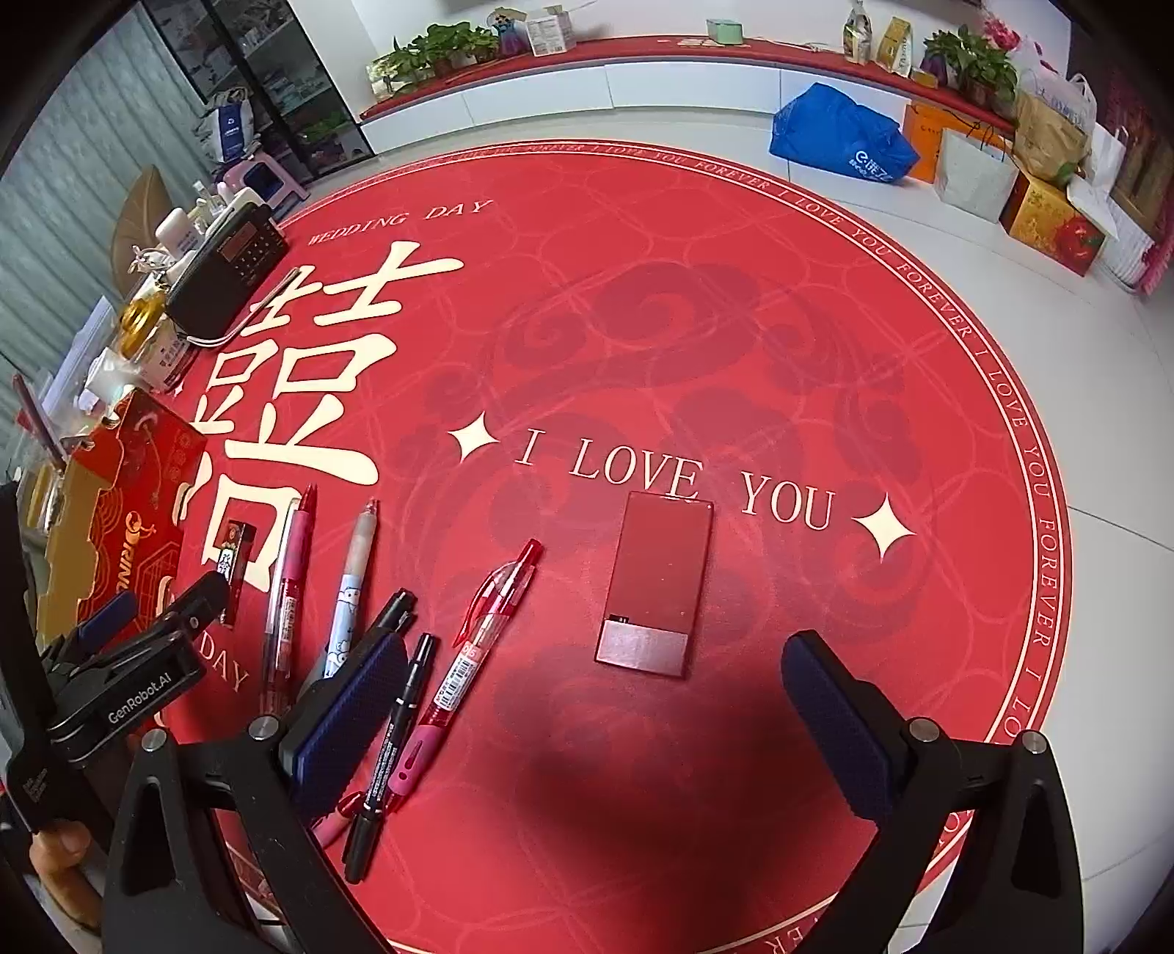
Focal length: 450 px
[request] camera frame: the location of the plain red rectangular case @ [657, 588] relative to the pens @ [485, 632], as left/right, up/down, forward/back distances?
(a) right 67 millimeters, down 20 millimeters and back 8 millimeters (b) left 67 millimeters, down 20 millimeters and back 8 millimeters (c) right 67 millimeters, up 20 millimeters and back 8 millimeters (d) left 67 millimeters, up 20 millimeters and back 8 millimeters
[reply] c
[request] is the plain red rectangular case @ [657, 588] less than 20 millimeters across
(a) Yes (b) No
[reply] b
